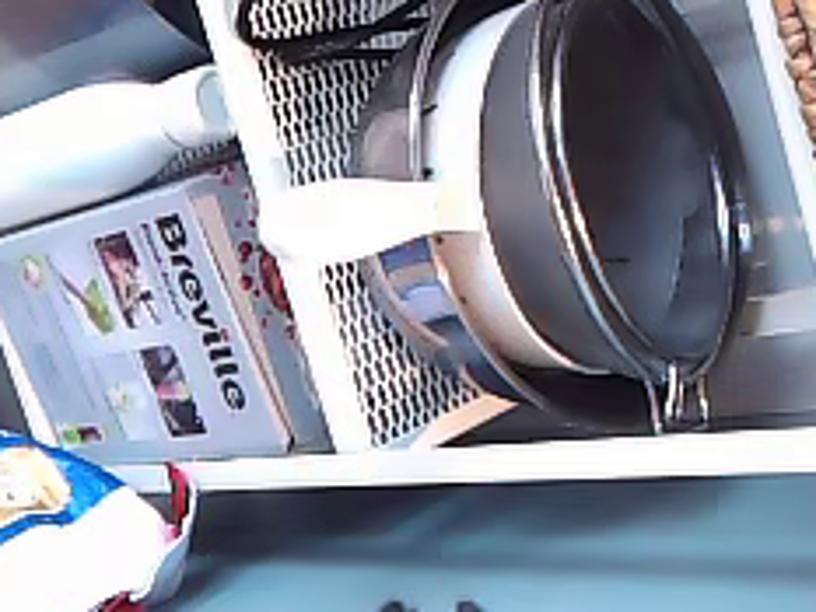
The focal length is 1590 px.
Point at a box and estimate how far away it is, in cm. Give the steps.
Location: (145, 309)
Edges: (105, 202), (187, 455)
Apparent size = √((187 - 105)² + (455 - 202)²) = 266 px
Actual size ≈ 17.0 cm
Depth = focal length · actual size / apparent size = 1590 · 17.0 / 266 = 101.6 cm
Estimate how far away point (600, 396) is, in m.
0.807
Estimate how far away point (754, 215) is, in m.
0.957
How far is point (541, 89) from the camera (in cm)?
75.1
